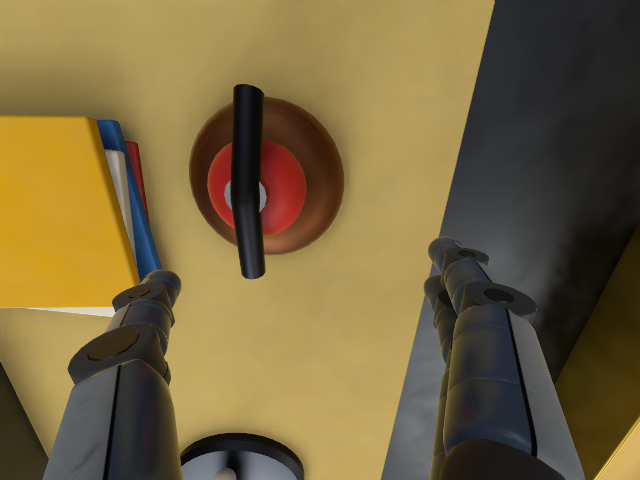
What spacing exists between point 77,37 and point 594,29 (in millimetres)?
332

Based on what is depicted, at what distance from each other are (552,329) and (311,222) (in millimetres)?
270

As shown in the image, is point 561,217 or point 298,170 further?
point 561,217

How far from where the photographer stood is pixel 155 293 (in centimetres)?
9.8

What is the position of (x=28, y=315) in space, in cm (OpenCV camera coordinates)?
(-26.0, 6.7, 20.7)

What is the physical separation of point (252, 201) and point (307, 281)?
0.112 m

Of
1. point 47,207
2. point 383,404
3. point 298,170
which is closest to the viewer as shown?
point 298,170

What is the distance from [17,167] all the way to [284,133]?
0.164 metres

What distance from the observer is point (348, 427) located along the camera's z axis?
0.266m

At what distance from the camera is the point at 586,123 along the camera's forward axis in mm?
172

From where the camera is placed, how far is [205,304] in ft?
0.684

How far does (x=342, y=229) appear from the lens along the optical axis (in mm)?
189

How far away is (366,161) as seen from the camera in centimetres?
17.2

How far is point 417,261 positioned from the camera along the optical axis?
0.200 m

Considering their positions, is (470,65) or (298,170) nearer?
(298,170)

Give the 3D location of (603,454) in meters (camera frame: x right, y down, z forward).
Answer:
(0.260, 0.196, 0.212)

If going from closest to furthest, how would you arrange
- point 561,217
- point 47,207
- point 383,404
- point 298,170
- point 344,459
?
point 298,170
point 47,207
point 561,217
point 383,404
point 344,459

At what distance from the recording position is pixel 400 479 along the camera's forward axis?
30.8 centimetres

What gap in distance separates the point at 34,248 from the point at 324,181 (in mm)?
203

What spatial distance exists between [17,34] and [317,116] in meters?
0.190

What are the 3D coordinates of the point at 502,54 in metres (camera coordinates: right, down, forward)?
(0.123, -0.125, 0.156)

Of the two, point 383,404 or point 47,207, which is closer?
point 47,207

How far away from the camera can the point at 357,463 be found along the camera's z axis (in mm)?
288
